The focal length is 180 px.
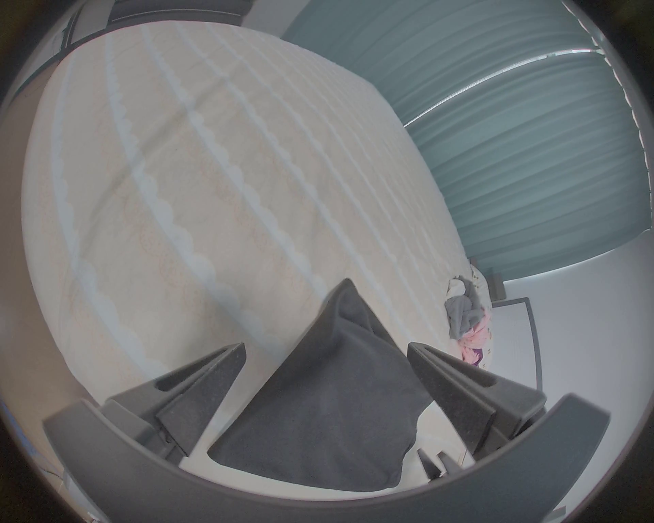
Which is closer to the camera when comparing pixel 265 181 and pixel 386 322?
pixel 265 181

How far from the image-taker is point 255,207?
15.9cm

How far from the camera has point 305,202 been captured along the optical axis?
20.1 centimetres

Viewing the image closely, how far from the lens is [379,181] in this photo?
1.144ft

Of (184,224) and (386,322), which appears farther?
(386,322)

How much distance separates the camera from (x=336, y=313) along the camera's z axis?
0.577ft

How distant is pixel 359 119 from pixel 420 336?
55.8cm

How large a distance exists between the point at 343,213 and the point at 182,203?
192 mm

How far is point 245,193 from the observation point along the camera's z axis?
15.4 cm

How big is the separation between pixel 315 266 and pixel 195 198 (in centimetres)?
13.3

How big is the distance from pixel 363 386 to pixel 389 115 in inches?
43.06

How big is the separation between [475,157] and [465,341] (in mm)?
1322

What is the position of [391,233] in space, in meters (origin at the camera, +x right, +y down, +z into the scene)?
(0.125, -0.055, 0.325)

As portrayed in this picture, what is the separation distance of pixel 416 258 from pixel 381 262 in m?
0.15

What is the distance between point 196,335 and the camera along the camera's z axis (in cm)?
10.4

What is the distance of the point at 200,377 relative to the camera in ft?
0.17

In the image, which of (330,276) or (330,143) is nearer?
(330,276)

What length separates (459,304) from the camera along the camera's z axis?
46.7cm

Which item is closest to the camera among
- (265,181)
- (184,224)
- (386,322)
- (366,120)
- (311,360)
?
(184,224)

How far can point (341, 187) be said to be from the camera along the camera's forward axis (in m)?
0.25

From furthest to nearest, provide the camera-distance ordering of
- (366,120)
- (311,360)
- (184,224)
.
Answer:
(366,120) → (311,360) → (184,224)

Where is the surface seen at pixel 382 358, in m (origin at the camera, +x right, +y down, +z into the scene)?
(0.070, 0.123, 0.202)

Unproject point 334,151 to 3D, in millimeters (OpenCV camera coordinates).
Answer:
(13, -187, 268)
